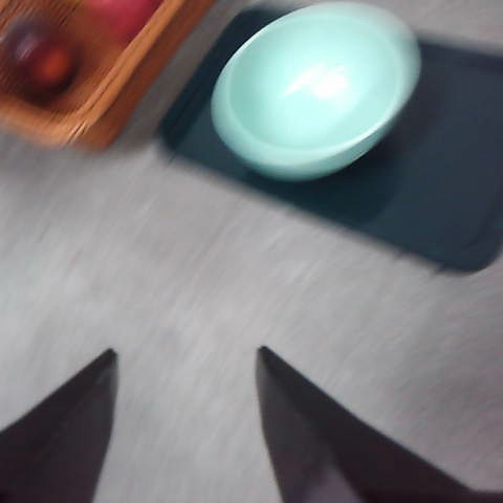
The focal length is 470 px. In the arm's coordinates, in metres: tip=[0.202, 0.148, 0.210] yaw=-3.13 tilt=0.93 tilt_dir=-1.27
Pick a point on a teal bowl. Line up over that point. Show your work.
Teal bowl: pixel (314, 89)
Going straight down, the gripper lands at: (299, 446)
Error right in the picture ≈ 0.043 m
Error up in the picture ≈ 0.252 m
Picture right, in the arm's axes = (cos(yaw), sin(yaw)) = (cos(-3.13), sin(-3.13)) = (-1.000, -0.012)
Picture up, in the arm's axes = (-sin(yaw), cos(yaw)) = (0.012, -1.000)
Move = error right × picture right + error up × picture up = 0.043 × (-1.000, -0.012) + 0.252 × (0.012, -1.000) = (-0.040, -0.253) m
Target = tip + move = (0.202, 0.148) + (-0.040, -0.253) = (0.162, -0.105) m
Distance to move = √((-0.040)² + (-0.253)²) = 0.256 m
Already lined up (within 0.02 m)? 0.256 ≥ 0.02, so no
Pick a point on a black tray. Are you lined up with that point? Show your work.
Black tray: pixel (429, 193)
Going straight down, the gripper lands at: (299, 446)
Error right in the picture ≈ 0.102 m
Error up in the picture ≈ 0.150 m
Picture right, in the arm's axes = (cos(yaw), sin(yaw)) = (cos(-3.13), sin(-3.13)) = (-1.000, -0.012)
Picture up, in the arm's axes = (-sin(yaw), cos(yaw)) = (0.012, -1.000)
Move = error right × picture right + error up × picture up = 0.102 × (-1.000, -0.012) + 0.150 × (0.012, -1.000) = (-0.100, -0.151) m
Target = tip + move = (0.202, 0.148) + (-0.100, -0.151) = (0.102, -0.003) m
Distance to move = √((-0.100)² + (-0.151)²) = 0.181 m
Lined up (within 0.02 m)? 0.181 ≥ 0.02, so no
